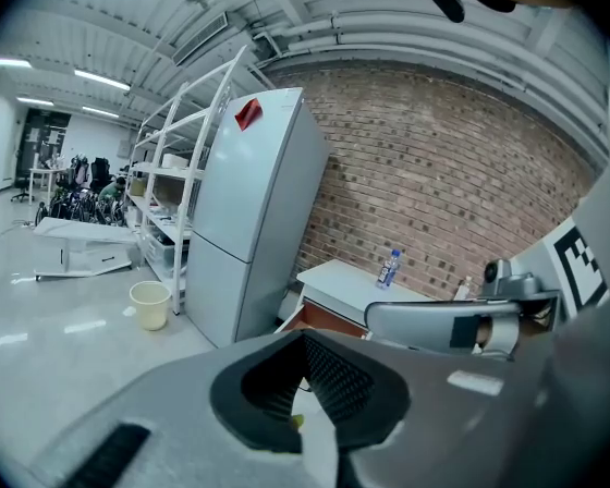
[INFO] deeper of the drawer at column 320, row 318 and the point at column 224, row 333: The point at column 224, row 333.
[INFO] deeper of the point at column 147, row 198 and the point at column 367, row 170: The point at column 147, row 198.
[INFO] deeper of the point at column 374, row 172 and the point at column 287, row 291: The point at column 287, row 291.
